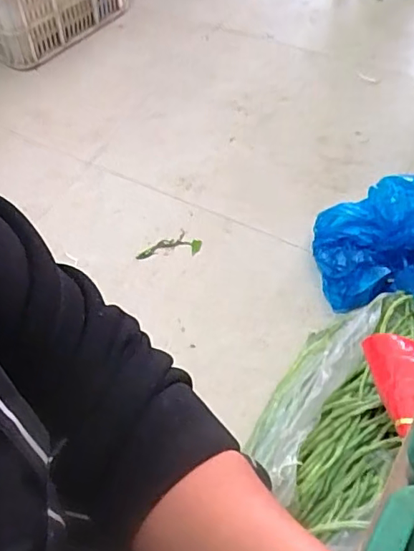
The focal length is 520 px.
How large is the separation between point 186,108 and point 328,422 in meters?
0.836

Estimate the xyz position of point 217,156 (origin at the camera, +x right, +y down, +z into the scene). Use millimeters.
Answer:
(22, -271, 1202)

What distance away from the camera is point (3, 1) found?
1.241 m

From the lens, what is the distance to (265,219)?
3.604ft

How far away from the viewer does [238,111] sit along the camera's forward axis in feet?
4.218

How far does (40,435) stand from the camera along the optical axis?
256 mm

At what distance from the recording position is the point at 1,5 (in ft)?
4.077

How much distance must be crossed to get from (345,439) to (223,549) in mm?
508

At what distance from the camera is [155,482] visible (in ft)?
0.967

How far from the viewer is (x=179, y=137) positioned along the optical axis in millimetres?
1203

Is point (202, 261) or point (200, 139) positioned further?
point (200, 139)

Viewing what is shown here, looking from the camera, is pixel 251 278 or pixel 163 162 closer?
pixel 251 278

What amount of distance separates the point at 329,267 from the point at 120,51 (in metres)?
0.916

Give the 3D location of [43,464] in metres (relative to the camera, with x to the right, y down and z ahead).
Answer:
(-0.082, 0.095, 0.256)

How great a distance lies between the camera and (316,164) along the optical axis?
1.210 meters

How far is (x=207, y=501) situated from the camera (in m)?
0.275

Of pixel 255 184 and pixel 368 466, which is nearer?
pixel 368 466

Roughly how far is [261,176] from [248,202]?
0.274 feet

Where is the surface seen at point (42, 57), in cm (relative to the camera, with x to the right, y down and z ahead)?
(-44.4, -59.0, 138.1)

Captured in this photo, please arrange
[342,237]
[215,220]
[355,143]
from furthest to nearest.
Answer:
1. [355,143]
2. [215,220]
3. [342,237]

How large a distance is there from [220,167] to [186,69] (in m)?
0.343

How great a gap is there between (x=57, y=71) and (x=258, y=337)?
3.202 ft

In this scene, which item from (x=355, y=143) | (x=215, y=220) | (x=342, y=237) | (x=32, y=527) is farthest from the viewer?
(x=355, y=143)
